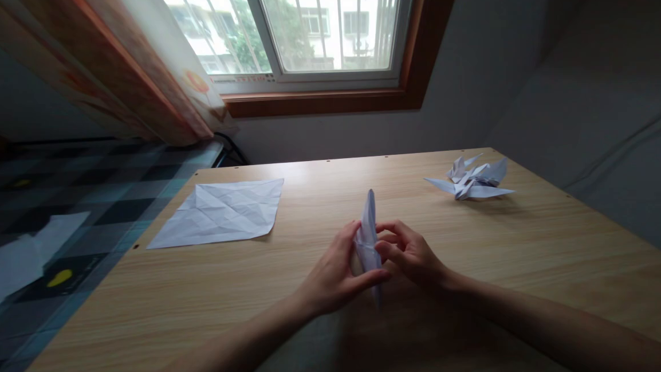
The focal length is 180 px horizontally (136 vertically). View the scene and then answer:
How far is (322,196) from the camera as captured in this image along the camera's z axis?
43.8 cm

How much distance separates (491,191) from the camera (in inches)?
13.44

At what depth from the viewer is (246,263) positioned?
30.7cm

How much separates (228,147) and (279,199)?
72.2 centimetres

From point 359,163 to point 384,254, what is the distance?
376 millimetres

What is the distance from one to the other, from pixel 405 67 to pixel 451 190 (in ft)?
2.78

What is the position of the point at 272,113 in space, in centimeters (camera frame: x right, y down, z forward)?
(-26.5, -45.6, 93.6)

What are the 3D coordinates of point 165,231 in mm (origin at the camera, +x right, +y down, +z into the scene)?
(-303, 114, 386)

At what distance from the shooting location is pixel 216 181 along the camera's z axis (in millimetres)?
509

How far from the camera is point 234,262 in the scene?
312mm

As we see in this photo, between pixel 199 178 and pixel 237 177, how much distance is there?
0.09 meters

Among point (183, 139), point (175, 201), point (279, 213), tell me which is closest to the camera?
point (279, 213)

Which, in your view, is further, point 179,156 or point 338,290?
point 179,156

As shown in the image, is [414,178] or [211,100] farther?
[211,100]

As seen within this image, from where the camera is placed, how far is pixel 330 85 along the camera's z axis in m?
0.92

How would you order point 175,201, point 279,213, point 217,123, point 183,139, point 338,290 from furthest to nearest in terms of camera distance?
point 217,123
point 183,139
point 175,201
point 279,213
point 338,290

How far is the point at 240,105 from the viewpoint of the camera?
88.5 centimetres

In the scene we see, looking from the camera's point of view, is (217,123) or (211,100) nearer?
(211,100)

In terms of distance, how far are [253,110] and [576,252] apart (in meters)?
1.17

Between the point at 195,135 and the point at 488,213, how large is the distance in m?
1.05

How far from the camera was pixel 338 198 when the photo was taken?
1.392ft

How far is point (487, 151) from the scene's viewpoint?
1.710 ft

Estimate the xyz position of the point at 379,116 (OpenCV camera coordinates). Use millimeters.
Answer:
(270, -499, 975)
